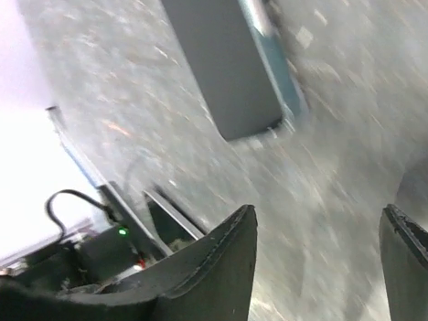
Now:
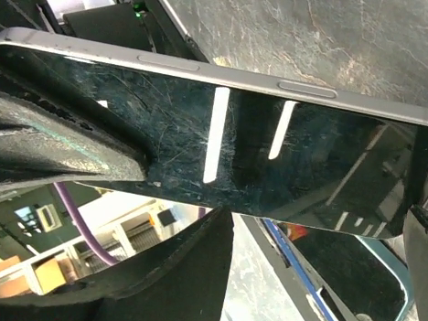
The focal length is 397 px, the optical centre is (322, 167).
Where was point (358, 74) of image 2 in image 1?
hidden
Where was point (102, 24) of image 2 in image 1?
[102, 243]
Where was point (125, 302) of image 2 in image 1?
on the gripper
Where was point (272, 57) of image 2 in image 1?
hidden
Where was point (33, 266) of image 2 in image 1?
out of view
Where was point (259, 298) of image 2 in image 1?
out of view
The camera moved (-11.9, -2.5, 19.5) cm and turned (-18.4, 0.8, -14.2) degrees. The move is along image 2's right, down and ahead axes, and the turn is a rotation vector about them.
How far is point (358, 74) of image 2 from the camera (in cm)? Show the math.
Match in image 1: hidden, so can't triangulate
Depth: about 15.6 cm
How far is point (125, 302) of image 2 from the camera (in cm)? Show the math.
Match in image 1: it moves with the camera, so can't triangulate
Depth: about 6.7 cm
